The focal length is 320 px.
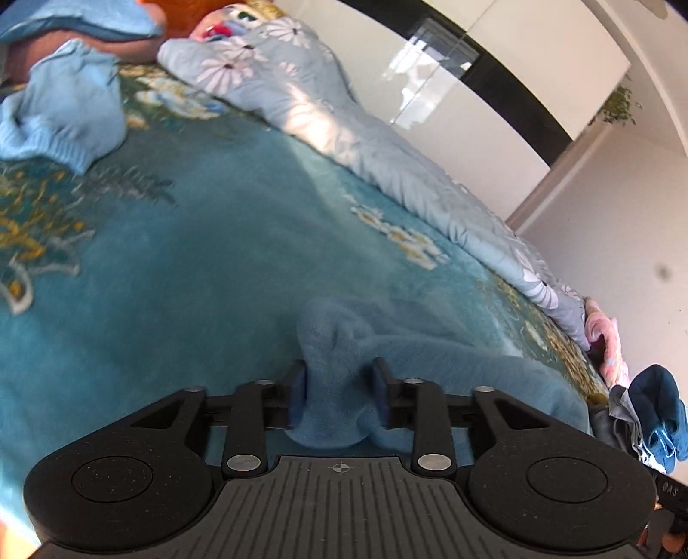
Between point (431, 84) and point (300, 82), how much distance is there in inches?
45.50

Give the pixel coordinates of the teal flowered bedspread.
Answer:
(172, 257)

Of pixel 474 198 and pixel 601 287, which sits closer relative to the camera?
pixel 474 198

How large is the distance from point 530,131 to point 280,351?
7.206ft

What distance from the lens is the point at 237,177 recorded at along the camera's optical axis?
352mm

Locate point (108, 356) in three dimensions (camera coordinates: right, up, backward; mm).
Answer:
(-119, -31, -131)

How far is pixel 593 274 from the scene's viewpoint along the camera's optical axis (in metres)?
2.190

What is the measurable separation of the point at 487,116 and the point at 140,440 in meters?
2.149

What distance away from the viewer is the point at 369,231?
46.8cm

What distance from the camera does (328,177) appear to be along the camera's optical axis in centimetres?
53.4

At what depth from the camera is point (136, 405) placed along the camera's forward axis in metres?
0.126

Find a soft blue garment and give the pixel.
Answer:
(430, 366)

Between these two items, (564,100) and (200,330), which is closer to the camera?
(200,330)

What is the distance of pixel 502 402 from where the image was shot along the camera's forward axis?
8.6 centimetres

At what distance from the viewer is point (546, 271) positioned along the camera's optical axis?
962mm

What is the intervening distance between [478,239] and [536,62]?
171.8cm

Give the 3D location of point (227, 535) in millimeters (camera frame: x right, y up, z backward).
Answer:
(-19, -39, -40)

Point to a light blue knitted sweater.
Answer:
[65,115]

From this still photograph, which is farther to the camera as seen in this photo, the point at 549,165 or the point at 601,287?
the point at 601,287

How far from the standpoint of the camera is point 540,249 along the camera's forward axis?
2964 millimetres
